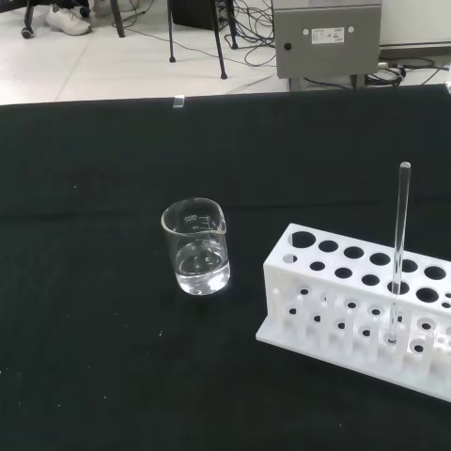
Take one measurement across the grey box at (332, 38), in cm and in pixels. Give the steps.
Actual size ≈ 46.0 cm
Edges: (275, 38), (380, 38)
Size in pixels = 380 - 275 = 105 px
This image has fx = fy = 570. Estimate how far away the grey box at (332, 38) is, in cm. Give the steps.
Depth = focal length · actual size / size in pixels = 570 · 46.0 / 105 = 249.7 cm
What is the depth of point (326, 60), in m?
2.602
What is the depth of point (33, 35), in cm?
334.9
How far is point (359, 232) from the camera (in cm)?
76.1
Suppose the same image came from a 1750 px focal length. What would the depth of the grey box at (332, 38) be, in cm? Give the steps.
Depth = focal length · actual size / size in pixels = 1750 · 46.0 / 105 = 766.7 cm
